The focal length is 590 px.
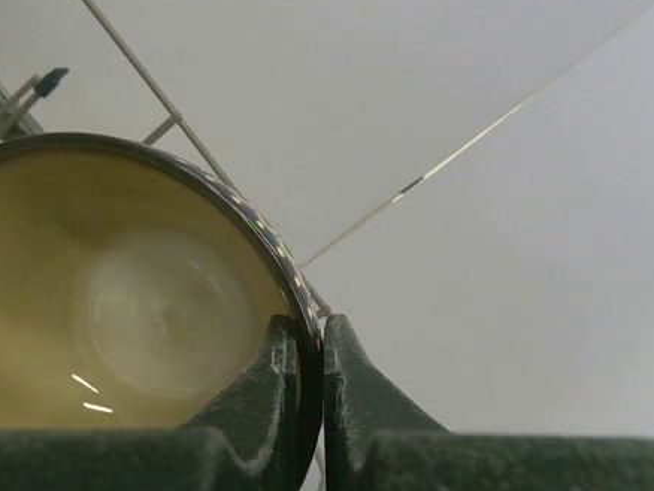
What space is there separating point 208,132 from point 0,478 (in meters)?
0.512

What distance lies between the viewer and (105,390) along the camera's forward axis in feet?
0.547

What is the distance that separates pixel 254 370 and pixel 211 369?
0.067 metres

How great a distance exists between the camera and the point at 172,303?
16.4cm

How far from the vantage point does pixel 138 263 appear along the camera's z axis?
0.163m

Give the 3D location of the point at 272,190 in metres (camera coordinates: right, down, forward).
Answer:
(-0.055, -0.055, 0.594)

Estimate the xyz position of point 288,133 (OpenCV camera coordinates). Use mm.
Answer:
(-36, -104, 553)

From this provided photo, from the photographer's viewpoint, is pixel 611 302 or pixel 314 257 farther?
pixel 314 257

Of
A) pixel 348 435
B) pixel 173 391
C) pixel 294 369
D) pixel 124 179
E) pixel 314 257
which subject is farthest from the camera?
pixel 314 257

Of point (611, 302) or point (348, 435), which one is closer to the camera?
point (348, 435)

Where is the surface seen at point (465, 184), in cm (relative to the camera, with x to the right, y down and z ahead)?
(14.1, -6.2, 60.5)

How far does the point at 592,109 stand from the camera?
558 millimetres

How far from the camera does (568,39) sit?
0.576m

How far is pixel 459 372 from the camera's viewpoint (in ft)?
1.679

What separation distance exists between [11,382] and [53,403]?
1.3 centimetres

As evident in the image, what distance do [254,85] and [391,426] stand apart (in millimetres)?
464

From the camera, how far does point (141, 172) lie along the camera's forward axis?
14.0cm

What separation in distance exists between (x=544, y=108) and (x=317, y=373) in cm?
55.6

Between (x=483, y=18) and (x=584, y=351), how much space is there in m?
0.302

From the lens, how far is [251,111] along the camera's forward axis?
52.3 centimetres

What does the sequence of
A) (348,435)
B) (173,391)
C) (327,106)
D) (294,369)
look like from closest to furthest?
(348,435)
(294,369)
(173,391)
(327,106)

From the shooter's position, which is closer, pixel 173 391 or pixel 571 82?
pixel 173 391

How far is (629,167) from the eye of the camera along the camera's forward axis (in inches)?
20.03
